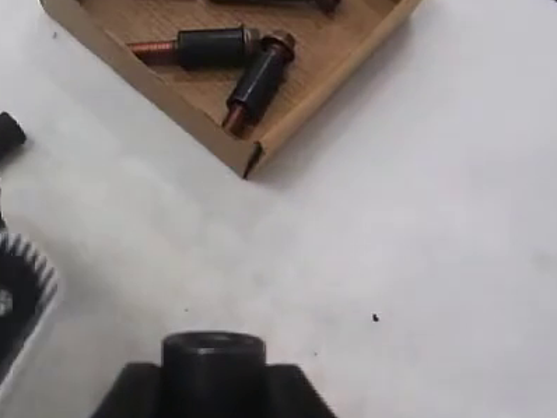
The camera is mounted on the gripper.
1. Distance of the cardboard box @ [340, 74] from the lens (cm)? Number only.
33.8
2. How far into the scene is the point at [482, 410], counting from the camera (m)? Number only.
0.333
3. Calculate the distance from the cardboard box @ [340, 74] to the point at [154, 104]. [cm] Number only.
9.7
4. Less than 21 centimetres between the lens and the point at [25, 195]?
no
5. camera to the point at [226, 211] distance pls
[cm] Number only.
34.5
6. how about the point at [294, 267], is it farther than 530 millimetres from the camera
no
